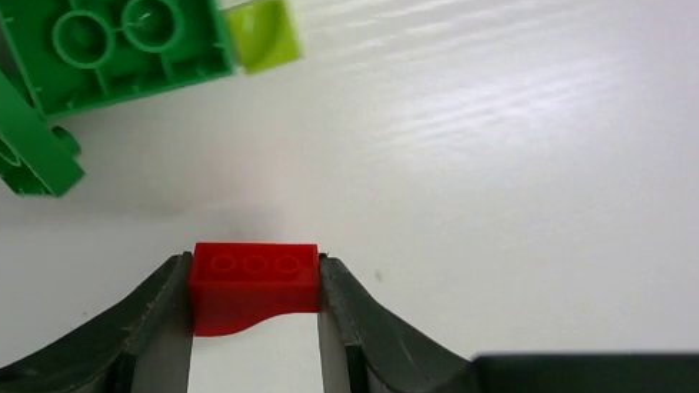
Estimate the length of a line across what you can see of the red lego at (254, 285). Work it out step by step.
Actual size ≈ 2.0 cm
Opposite edges: (254, 243), (254, 325)
Size in the image = 325 - 243 = 82 px
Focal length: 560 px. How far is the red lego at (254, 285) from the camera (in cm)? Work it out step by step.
Distance = focal length × actual size / size in the image = 560 × 2.0 / 82 = 13.7 cm
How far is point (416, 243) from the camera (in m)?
0.191
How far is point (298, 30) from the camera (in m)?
0.153
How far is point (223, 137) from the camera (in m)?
0.164
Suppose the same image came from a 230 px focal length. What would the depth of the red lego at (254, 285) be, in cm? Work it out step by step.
Distance = focal length × actual size / size in the image = 230 × 2.0 / 82 = 5.6 cm
